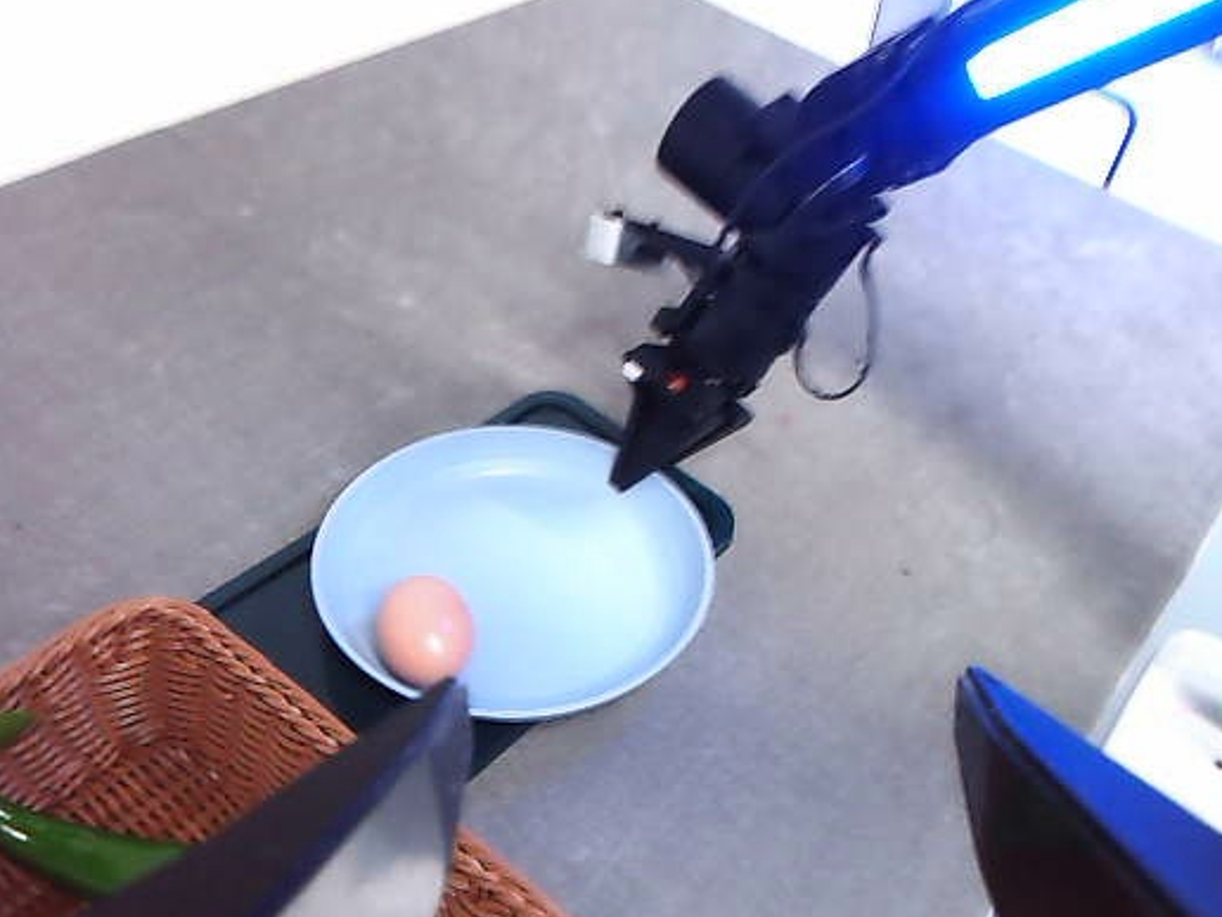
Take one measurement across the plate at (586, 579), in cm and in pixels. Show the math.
Physical size ≈ 20.5 cm
Edges: (311, 573), (711, 573)
Apparent size = 711 − 311 = 400 px
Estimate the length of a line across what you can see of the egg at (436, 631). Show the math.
Physical size ≈ 4.6 cm
Edges: (375, 631), (472, 631)
Apparent size = 472 − 375 = 97 px
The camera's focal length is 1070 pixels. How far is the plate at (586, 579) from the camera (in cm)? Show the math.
Distance = focal length × physical size ÷ apparent size = 1070 × 20.5 ÷ 400 = 54.8 cm
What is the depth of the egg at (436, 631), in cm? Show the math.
Distance = focal length × physical size ÷ apparent size = 1070 × 4.6 ÷ 97 = 50.7 cm
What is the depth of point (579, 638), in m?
0.56
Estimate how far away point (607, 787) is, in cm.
50.8
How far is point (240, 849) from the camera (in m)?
0.09
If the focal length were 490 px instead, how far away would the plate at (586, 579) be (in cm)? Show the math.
Distance = focal length × physical size ÷ apparent size = 490 × 20.5 ÷ 400 = 25.1 cm
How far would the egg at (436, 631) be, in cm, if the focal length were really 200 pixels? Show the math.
Distance = focal length × physical size ÷ apparent size = 200 × 4.6 ÷ 97 = 9.5 cm
